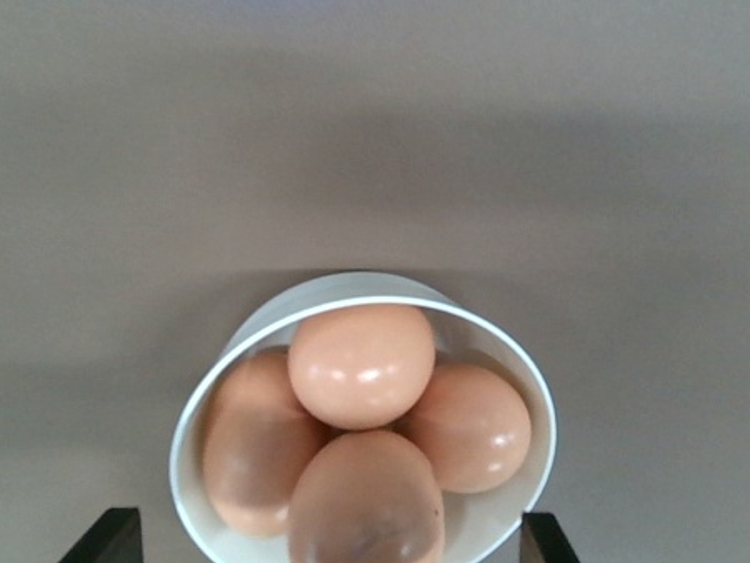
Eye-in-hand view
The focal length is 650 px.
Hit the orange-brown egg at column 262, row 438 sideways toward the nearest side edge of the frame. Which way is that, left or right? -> left
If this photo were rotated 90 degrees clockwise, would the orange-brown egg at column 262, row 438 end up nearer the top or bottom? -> top
